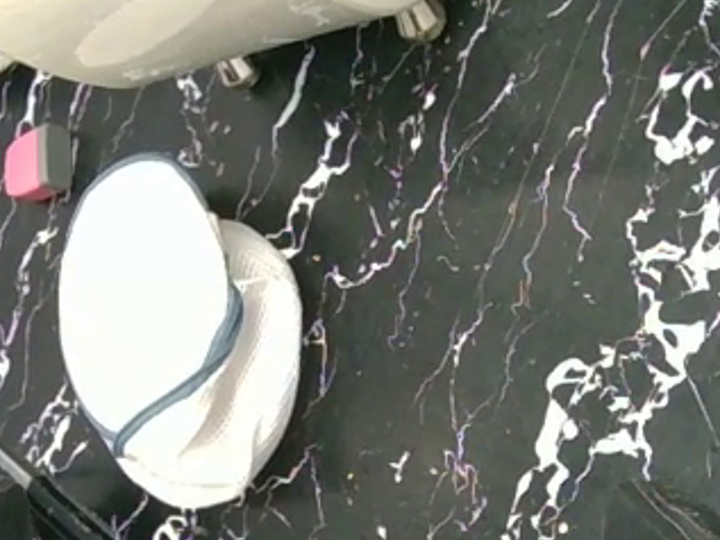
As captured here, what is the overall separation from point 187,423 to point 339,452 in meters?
0.080

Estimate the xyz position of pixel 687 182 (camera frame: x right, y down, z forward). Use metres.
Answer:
(0.137, -0.036, 0.419)

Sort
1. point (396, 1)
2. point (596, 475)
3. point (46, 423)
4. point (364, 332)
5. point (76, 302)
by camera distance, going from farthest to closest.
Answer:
point (46, 423) → point (76, 302) → point (364, 332) → point (396, 1) → point (596, 475)

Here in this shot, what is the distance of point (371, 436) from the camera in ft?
1.620

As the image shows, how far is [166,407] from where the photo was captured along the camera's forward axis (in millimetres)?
480

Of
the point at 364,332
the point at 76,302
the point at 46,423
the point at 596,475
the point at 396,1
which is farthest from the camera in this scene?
the point at 46,423

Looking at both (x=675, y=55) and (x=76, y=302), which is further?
(x=76, y=302)

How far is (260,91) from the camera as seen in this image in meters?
0.585

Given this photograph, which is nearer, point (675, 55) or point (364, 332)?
point (675, 55)

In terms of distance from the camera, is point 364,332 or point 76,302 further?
point 76,302

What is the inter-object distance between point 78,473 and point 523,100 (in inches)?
14.55

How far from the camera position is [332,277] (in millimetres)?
527

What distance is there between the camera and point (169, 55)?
0.472 meters

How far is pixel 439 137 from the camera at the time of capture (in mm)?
502

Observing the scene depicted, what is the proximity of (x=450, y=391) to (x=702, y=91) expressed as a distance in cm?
17.3

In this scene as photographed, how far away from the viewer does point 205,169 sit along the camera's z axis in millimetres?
603

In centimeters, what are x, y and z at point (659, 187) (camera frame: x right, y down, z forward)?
(12.8, -3.4, 42.6)

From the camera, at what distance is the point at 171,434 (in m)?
0.486

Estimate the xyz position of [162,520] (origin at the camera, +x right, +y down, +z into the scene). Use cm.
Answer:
(-11.8, 15.0, 57.5)

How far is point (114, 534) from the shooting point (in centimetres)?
60.2

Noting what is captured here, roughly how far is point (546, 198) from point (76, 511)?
37.7cm

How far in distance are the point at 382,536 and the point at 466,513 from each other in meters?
0.050

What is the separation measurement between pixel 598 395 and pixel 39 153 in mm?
428
